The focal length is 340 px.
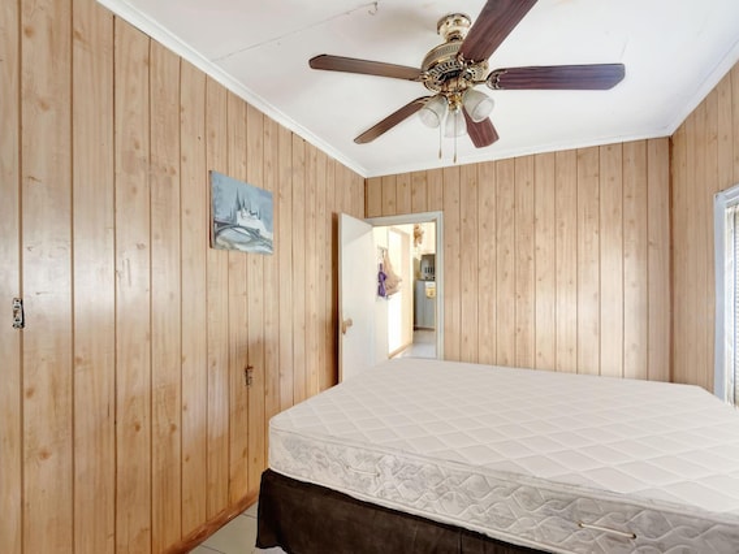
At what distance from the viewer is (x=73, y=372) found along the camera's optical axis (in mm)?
1229

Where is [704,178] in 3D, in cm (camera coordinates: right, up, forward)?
(203, 59, 207)

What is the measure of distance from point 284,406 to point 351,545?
1.43 m

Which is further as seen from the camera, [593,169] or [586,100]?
[593,169]

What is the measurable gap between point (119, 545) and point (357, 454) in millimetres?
1148

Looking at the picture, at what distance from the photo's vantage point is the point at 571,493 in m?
0.86

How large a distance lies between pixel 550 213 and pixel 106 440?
326 centimetres

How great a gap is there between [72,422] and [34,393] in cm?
18

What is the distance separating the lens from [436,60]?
53.2 inches

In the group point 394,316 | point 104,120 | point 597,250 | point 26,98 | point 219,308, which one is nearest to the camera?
point 26,98

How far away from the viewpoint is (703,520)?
0.77m

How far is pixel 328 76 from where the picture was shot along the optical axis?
6.10ft

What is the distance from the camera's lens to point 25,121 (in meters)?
1.11

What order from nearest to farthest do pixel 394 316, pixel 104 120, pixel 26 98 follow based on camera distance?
pixel 26 98
pixel 104 120
pixel 394 316

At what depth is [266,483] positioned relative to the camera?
1.23 metres

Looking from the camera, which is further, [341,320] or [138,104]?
[341,320]

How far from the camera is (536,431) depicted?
3.86 ft

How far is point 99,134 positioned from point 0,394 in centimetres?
98

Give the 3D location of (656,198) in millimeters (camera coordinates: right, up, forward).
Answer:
(2202, 605, 2615)

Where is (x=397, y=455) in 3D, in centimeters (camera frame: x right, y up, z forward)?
(9, -55, 104)

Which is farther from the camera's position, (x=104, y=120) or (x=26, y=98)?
(x=104, y=120)

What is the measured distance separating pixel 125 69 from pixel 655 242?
3.50 meters

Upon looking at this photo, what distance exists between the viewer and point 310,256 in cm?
269
